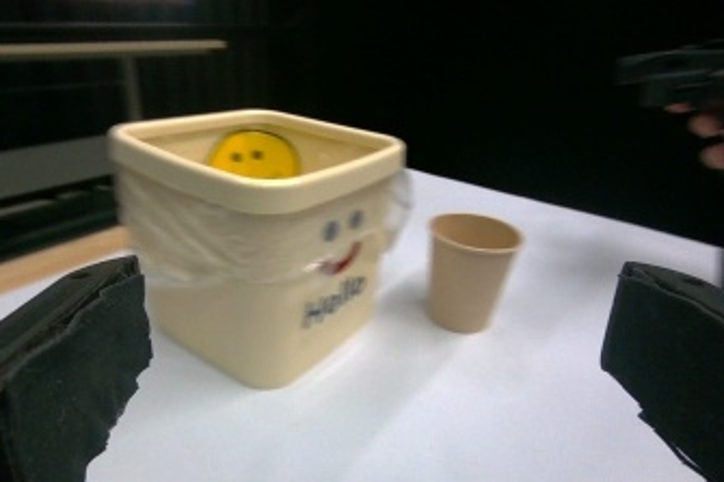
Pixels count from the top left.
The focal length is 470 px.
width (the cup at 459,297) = 5.9 centimetres.
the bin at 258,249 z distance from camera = 26.3 centimetres.
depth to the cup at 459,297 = 36.9 centimetres.
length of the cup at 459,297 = 10.0 centimetres.
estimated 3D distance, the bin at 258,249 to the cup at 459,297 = 18.0 centimetres.
